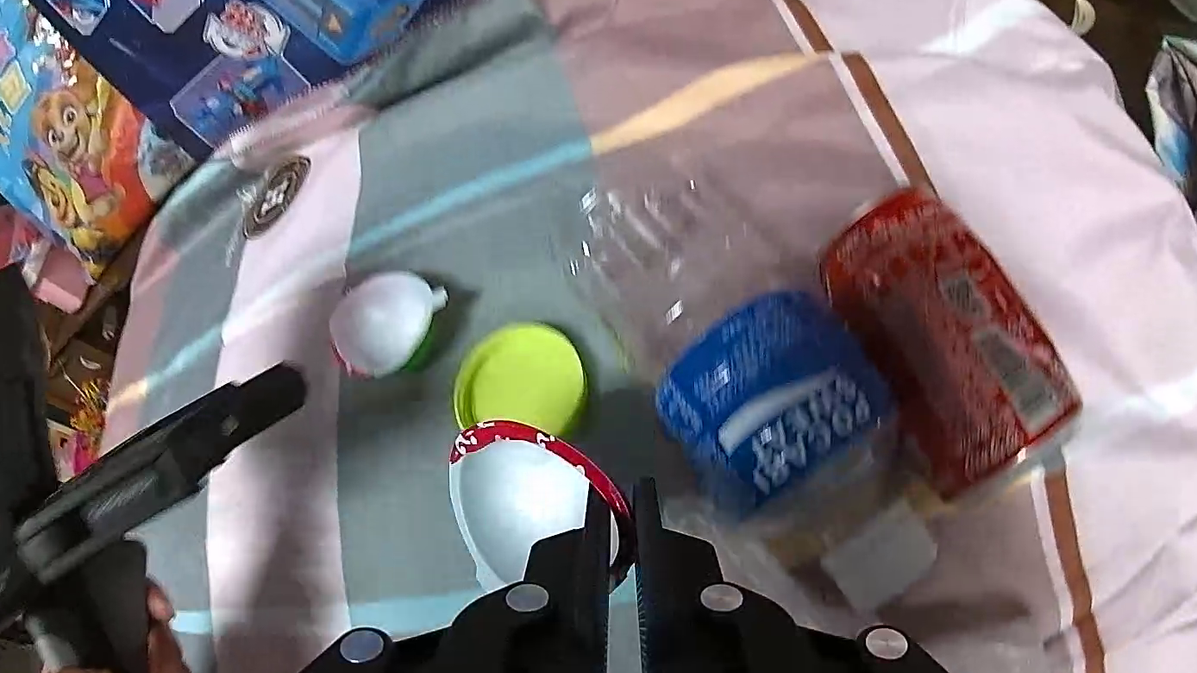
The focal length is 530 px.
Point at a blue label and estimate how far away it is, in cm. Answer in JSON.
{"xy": [779, 393], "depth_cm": 12.7}
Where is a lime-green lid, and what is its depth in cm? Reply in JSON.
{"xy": [524, 374], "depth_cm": 21.7}
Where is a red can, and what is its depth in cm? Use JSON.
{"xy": [984, 389], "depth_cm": 11.8}
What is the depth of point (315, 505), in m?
0.230
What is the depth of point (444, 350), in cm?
23.8
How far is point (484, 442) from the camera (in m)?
0.136
